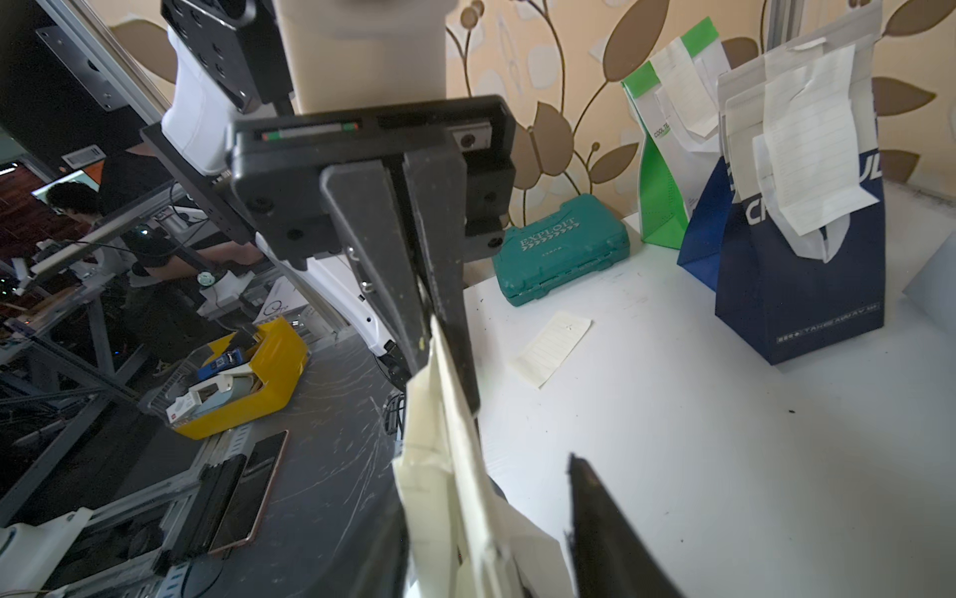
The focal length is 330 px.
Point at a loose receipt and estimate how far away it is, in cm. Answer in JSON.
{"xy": [553, 349], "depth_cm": 52.2}
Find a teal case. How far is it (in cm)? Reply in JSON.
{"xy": [561, 248], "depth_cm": 61.2}
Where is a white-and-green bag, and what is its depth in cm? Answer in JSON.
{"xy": [666, 170], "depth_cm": 51.5}
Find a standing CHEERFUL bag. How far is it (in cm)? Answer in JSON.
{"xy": [801, 289], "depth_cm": 35.0}
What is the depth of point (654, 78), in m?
0.48
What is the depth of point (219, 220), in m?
0.37
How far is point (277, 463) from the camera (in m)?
0.57
